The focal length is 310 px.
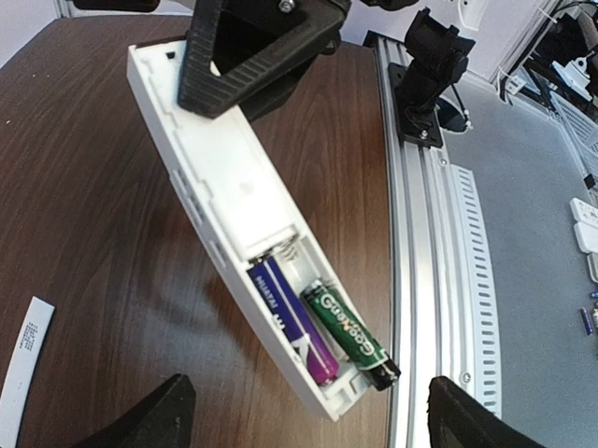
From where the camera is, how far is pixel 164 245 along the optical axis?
27.1 centimetres

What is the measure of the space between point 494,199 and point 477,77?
1.203 feet

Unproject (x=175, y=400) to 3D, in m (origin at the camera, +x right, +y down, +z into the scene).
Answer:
(-0.040, 0.051, 0.080)

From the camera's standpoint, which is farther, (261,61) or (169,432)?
(261,61)

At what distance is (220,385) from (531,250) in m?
0.42

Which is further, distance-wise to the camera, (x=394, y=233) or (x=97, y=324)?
(x=394, y=233)

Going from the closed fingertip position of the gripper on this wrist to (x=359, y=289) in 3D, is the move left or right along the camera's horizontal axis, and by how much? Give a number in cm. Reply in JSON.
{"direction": "right", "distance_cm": 4.8}

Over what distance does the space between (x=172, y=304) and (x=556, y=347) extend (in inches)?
17.60

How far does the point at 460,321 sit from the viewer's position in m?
0.29

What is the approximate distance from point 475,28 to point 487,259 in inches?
11.36

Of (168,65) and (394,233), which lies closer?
(168,65)

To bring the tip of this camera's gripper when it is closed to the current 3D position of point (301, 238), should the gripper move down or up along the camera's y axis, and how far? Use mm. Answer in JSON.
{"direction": "up", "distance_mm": 51}

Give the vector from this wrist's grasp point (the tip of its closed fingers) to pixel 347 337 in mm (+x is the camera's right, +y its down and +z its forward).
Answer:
(11, -21, 1)

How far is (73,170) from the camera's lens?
28.3 centimetres

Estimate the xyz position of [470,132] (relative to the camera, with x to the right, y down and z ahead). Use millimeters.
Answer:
(269, -167, 454)

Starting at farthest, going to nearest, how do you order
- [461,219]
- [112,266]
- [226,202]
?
1. [461,219]
2. [112,266]
3. [226,202]

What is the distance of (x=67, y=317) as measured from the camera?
21.8cm

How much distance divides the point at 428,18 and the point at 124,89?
0.41 meters

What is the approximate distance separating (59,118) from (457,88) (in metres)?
0.67

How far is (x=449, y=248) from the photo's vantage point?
333mm

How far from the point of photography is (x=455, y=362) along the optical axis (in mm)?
271

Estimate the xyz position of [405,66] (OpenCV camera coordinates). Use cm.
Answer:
(17.6, -29.9, 49.3)

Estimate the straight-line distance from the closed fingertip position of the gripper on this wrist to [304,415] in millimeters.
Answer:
166

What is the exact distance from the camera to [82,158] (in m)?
0.29

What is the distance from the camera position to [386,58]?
513 mm

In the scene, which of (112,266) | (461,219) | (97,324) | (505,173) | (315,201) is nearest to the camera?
(97,324)

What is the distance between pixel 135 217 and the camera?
276 mm
